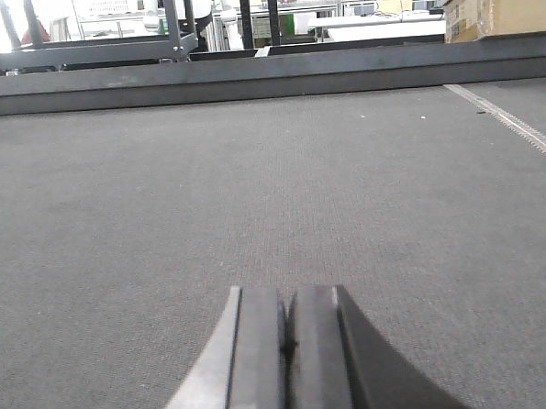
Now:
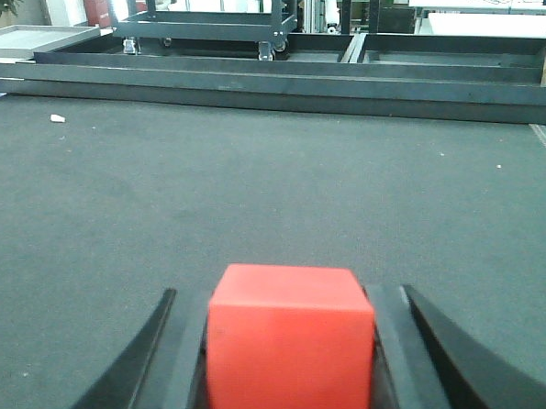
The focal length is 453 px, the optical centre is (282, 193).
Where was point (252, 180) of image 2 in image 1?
[152, 163]
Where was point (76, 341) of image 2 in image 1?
out of view
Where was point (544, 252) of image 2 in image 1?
[491, 177]
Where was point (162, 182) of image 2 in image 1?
[37, 179]
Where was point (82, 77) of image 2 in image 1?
out of view
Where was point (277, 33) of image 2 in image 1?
[177, 48]
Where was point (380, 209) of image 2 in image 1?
[305, 168]
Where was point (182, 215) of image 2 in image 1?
[59, 206]
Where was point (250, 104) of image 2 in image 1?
[148, 100]
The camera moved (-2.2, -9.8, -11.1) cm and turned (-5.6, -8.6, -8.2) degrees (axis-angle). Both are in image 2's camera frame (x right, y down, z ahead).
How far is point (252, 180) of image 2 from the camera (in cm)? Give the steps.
Same point in image 1: (152, 163)
Lens distortion: small
Without the rotation = (152, 163) rotated by (5.6, 8.6, 8.2) degrees = (230, 107)
Disparity in y = 107 - 180 = -73 px
Pixels from centre = 107 - 193 = -86 px
Depth = (focal length · move down - pixels from centre · move ahead) / disparity = (453 · (-9.8) - (-86) · (-11.1)) / (-73) = (-4439.4 - 954.6) / (-73) = -5394 / (-73) = 73.9 cm
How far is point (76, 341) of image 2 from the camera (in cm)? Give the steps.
Same point in image 1: out of view, so can't triangulate
Estimated depth ≈ 45.1 cm
